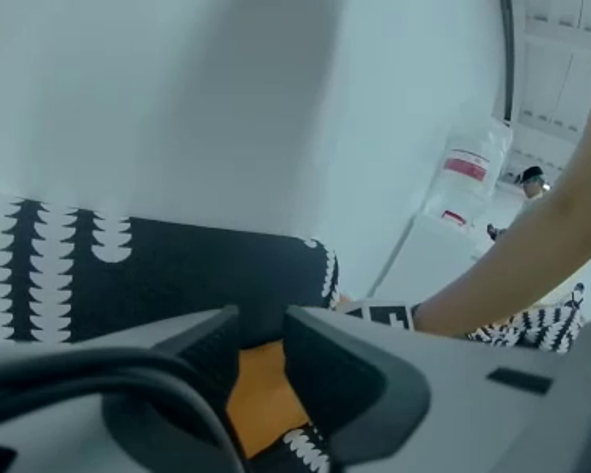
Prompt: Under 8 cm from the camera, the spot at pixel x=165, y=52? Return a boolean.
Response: False

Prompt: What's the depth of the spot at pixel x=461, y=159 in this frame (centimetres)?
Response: 83

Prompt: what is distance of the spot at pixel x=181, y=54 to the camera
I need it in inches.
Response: 8

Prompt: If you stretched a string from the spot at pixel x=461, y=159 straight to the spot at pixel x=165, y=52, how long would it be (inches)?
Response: 41

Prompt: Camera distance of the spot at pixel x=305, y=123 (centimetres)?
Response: 37

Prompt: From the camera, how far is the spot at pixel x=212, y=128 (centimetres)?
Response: 28

